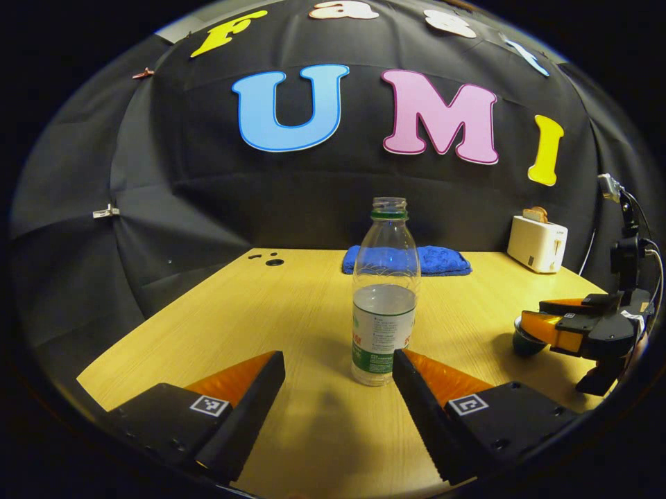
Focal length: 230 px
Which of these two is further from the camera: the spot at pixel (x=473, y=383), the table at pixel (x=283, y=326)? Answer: the table at pixel (x=283, y=326)
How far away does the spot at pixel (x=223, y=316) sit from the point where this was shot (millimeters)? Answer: 321 mm
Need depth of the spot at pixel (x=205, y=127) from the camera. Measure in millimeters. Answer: 436 mm
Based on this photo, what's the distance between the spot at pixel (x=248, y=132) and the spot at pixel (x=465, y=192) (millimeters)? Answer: 578 mm
